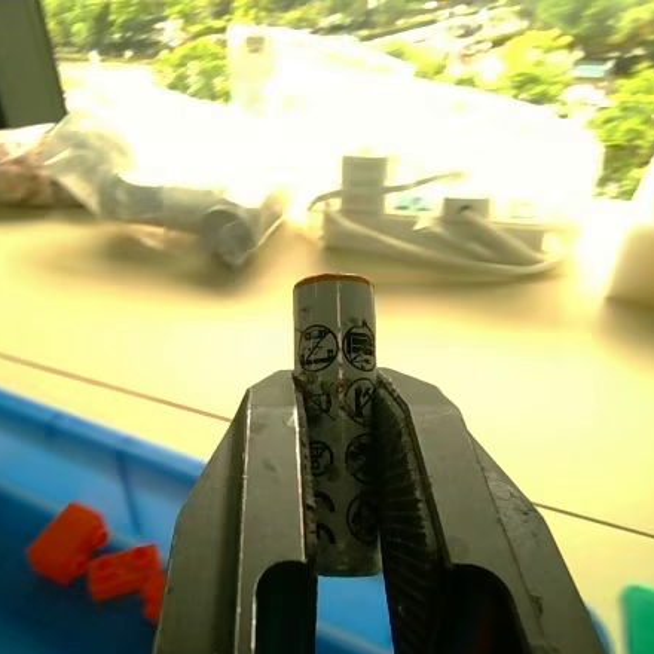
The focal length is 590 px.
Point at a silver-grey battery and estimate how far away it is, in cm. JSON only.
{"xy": [336, 363], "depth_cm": 9.3}
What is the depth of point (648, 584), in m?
0.231
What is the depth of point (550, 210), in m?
0.420
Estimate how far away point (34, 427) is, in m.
0.260
